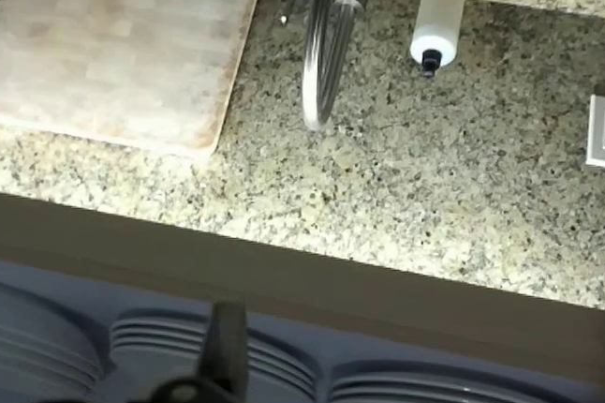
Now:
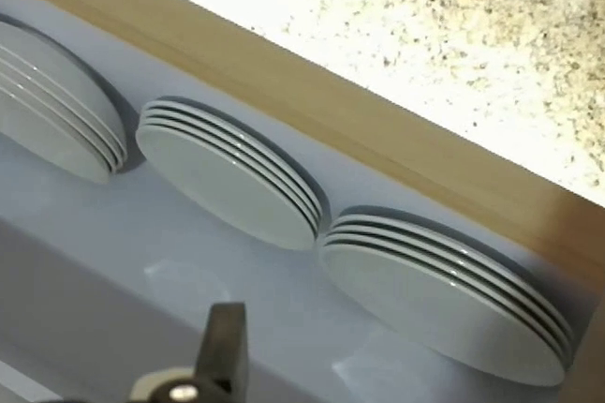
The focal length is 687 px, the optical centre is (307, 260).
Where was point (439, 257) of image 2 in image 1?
[441, 401]
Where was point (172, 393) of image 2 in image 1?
on the gripper
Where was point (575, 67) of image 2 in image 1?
[502, 154]
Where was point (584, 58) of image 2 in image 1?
[507, 144]
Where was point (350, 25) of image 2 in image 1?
[282, 173]
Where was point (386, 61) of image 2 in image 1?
[325, 197]
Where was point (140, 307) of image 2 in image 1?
out of view
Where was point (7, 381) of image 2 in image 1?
out of view
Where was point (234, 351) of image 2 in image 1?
on the gripper
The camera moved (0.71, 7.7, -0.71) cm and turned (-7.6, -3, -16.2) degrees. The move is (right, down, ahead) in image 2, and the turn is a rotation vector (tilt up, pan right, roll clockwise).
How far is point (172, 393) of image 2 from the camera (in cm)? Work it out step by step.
Match in image 1: it moves with the camera, so can't triangulate
Estimated depth ≈ 11.4 cm
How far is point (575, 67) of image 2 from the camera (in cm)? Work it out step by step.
Match in image 1: (502, 154)
Lens distortion: small
Without the rotation = (502, 154) rotated by (7.6, 3, 16.2) degrees = (582, 124)
Disparity in y = 124 − 67 = 57 px
Pixels from centre = 124 − 260 = -136 px
Depth = (focal length × move down − pixels from centre × move ahead) / disparity = (687 × 7.7 − (-136) × (-0.71)) / 57 = (5289.9 − 96.56) / 57 = 5193.34 / 57 = 91.1 cm
